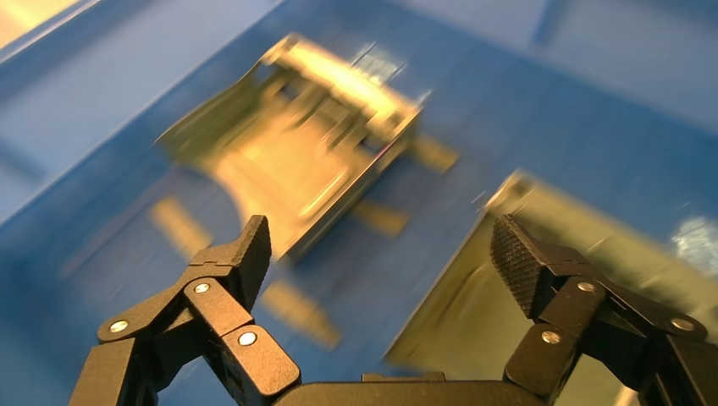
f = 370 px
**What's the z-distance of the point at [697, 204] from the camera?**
0.20 m.

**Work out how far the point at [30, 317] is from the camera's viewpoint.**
0.20 m.

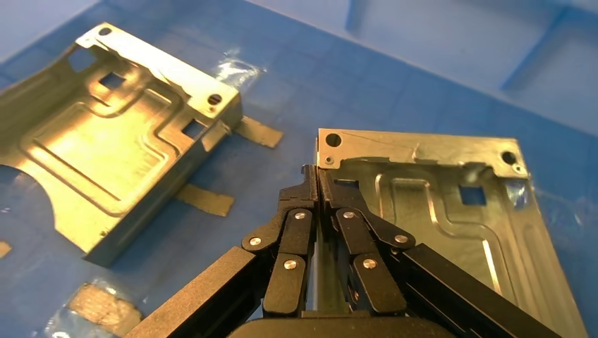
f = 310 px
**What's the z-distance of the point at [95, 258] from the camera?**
0.14 m.

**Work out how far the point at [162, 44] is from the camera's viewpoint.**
0.23 m.

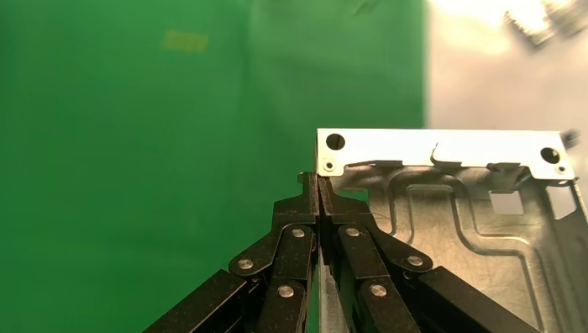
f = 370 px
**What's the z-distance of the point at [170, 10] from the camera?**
0.41 m.

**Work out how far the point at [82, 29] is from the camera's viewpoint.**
0.38 m.

